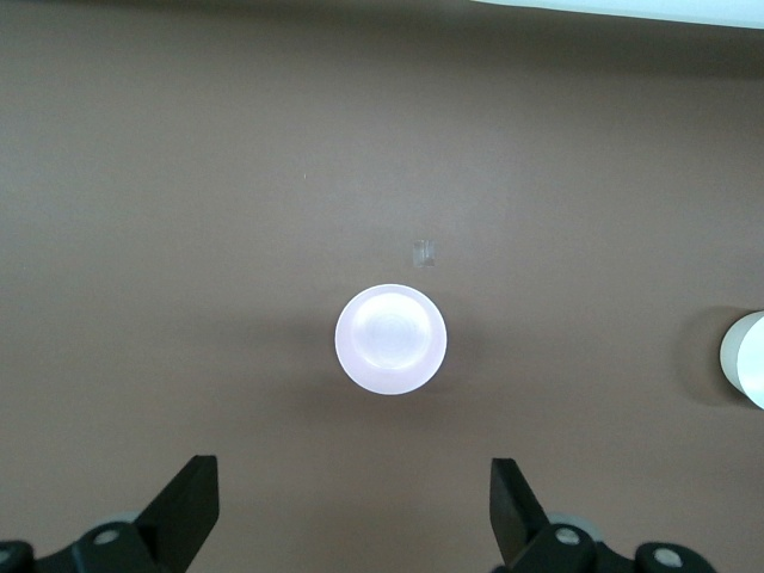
Measure the gap from the fingertips to the white bowl at (390, 327). (Unit: centimeters)
Answer: 37.3 cm.
